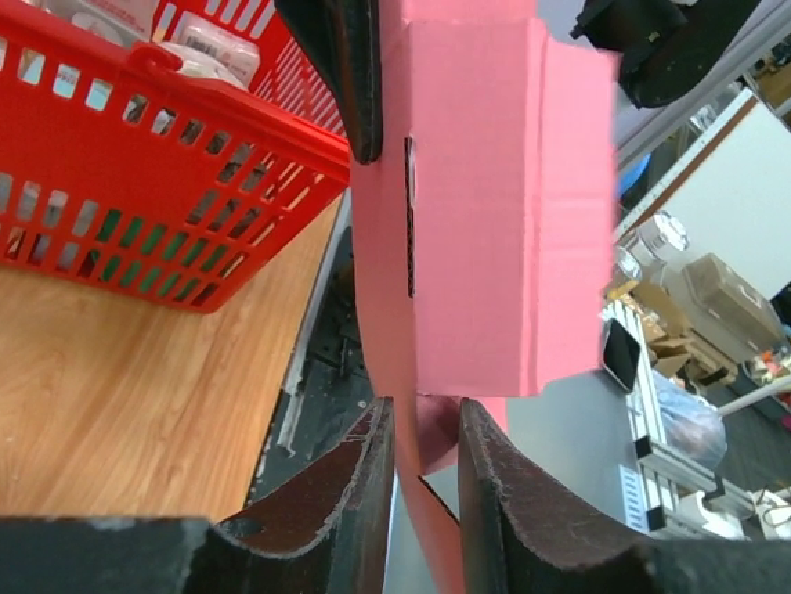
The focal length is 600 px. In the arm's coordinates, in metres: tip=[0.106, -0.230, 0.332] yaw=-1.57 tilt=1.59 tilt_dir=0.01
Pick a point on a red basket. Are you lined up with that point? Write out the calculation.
Red basket: at (136, 180)
Spot straight below the gripper: (424, 408)
Offset right in the image ~ -0.095 m
Offset up in the image ~ 0.228 m
Image right, in the arm's axes = (cos(yaw), sin(yaw)) = (cos(-1.57), sin(-1.57)) = (0.001, -1.000)
Image up, in the arm's axes = (-sin(yaw), cos(yaw)) = (1.000, 0.001)
Move = offset right * image right + offset up * image up = -0.095 * (0.001, -1.000) + 0.228 * (1.000, 0.001) = (0.228, 0.095) m
New position = tip + move = (0.106, -0.230) + (0.228, 0.095) = (0.334, -0.135) m
Length of the move = sqrt(0.228**2 + 0.095**2) = 0.247 m
Lined up (within 0.02 m)? 0.247 >= 0.02, so no
